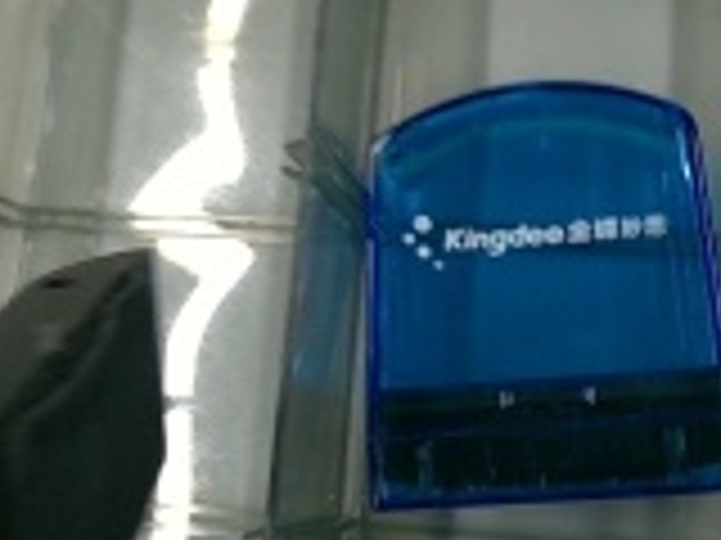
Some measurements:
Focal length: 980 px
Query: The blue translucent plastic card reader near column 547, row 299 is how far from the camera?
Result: Approximately 13.2 centimetres
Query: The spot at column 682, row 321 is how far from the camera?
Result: Approximately 12.8 centimetres
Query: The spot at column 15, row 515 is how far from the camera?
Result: Approximately 7.1 centimetres
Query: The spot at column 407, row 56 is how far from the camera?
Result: Approximately 16.6 centimetres
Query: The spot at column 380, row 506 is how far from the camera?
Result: Approximately 13.3 centimetres
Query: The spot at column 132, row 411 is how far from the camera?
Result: Approximately 9.4 centimetres
